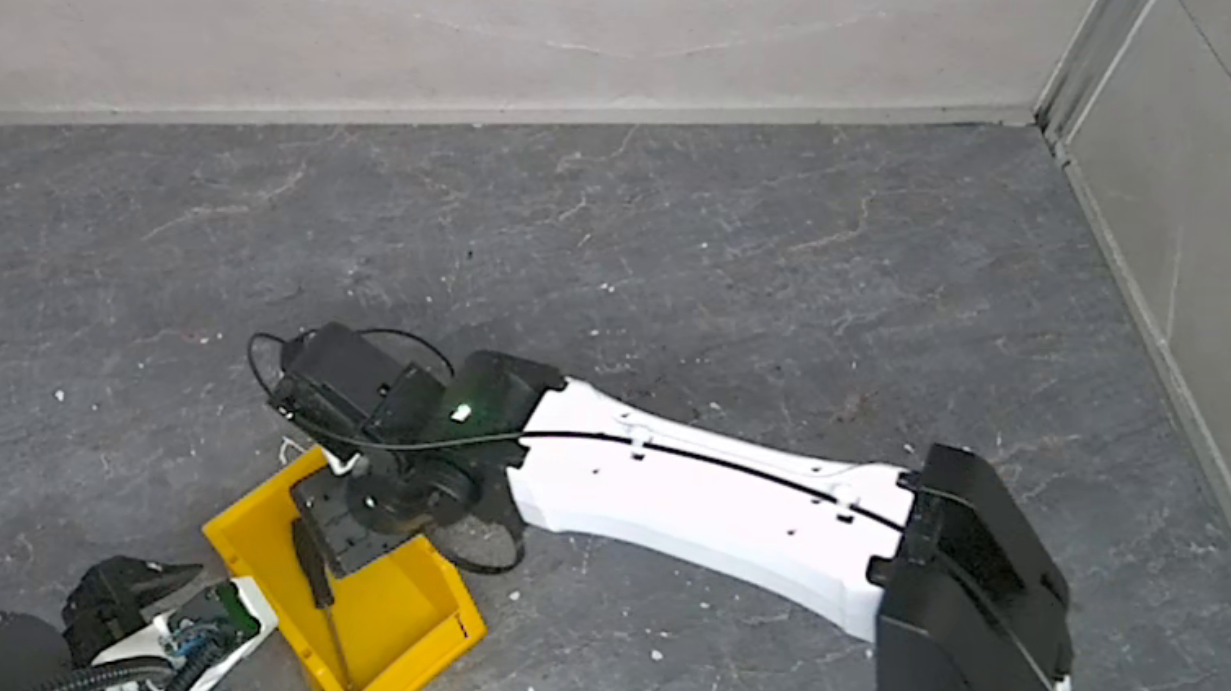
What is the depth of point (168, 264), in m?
1.12
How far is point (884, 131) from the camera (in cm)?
123.7
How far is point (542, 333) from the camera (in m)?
1.07
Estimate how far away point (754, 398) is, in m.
1.03
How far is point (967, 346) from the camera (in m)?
1.07
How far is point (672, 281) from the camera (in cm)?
110.9
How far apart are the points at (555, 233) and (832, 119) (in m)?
0.35
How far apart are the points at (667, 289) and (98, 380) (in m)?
0.52
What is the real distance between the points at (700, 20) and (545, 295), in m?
0.33
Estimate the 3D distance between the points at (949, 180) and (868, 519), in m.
0.79
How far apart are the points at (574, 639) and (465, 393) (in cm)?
36.9
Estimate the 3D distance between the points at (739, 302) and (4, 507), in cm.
65.9
